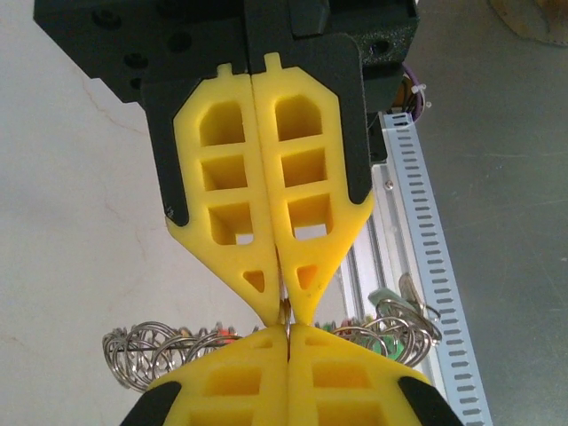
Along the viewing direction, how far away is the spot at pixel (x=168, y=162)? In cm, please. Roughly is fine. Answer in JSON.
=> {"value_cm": 8}
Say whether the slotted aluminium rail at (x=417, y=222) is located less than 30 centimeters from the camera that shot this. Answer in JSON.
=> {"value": false}
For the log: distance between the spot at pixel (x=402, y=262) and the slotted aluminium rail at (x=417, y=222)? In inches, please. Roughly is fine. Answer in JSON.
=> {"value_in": 2}
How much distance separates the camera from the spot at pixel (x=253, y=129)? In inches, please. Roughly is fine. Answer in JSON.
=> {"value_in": 3}
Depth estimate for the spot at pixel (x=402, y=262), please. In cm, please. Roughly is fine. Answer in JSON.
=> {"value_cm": 40}
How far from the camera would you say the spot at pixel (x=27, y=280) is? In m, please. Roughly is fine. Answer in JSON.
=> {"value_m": 0.38}
